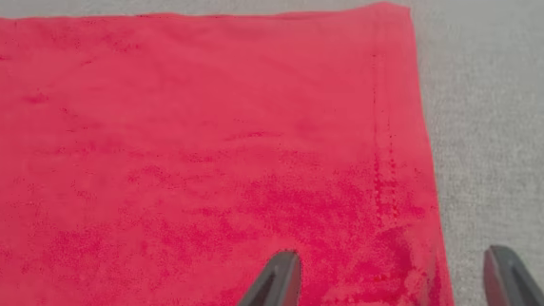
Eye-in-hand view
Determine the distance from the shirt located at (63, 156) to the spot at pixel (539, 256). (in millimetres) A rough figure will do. 156
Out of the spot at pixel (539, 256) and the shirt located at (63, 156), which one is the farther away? shirt located at (63, 156)
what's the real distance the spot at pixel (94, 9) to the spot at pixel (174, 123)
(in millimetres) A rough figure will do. 117
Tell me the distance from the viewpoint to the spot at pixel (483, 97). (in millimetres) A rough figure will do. 172
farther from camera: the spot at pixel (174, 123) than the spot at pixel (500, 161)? Yes.
